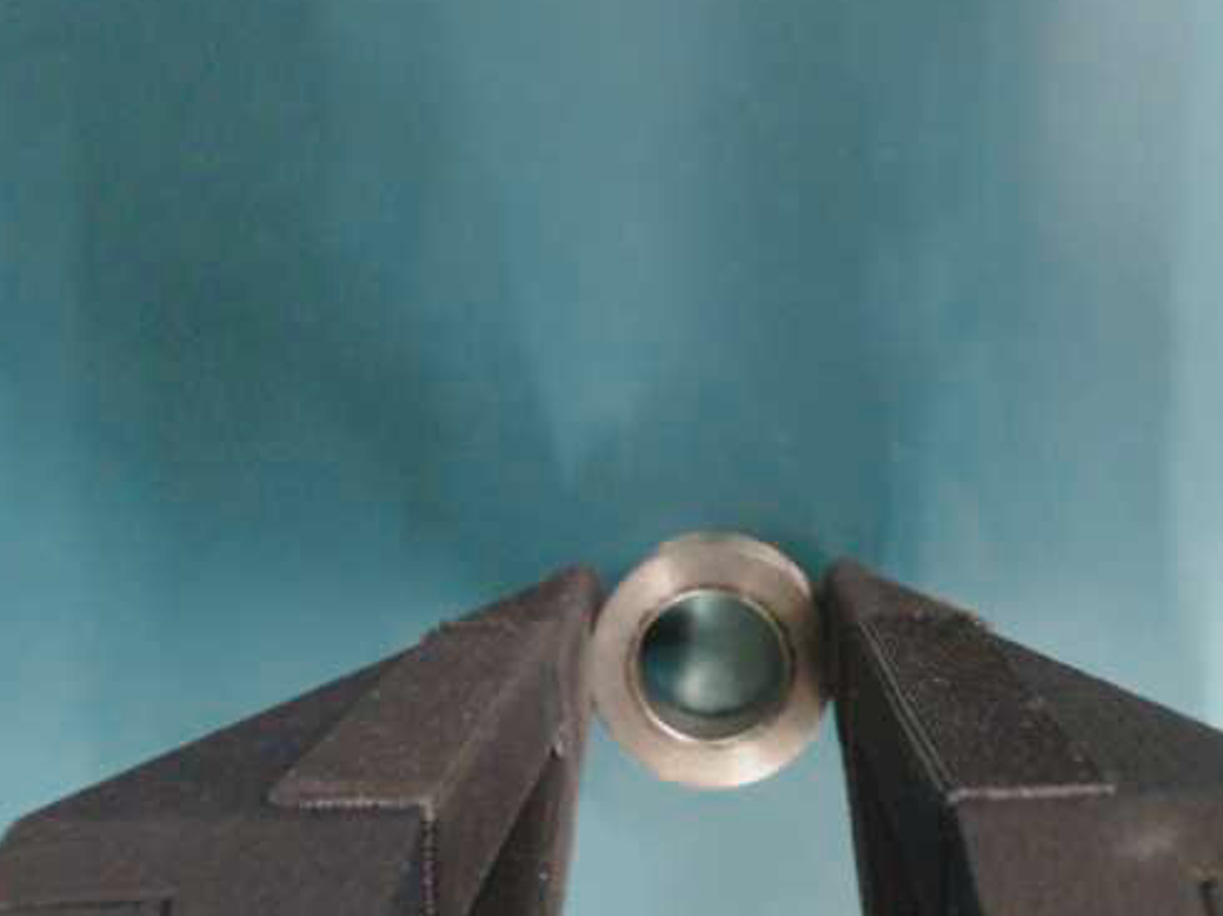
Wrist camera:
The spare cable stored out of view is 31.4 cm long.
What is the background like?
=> It is a plain, blurry blue-green backdrop with lighter and darker patches.
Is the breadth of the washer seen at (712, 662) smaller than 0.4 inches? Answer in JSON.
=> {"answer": false}
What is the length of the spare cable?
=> 31.4 cm
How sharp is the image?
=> The background is badly blurred, while the things in the foreground are clearer but a bit soft and grainy.
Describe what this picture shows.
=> Two dark gripper fingers hold a shiny metal ring-shaped part between their tips, against a blurry blue-green background.
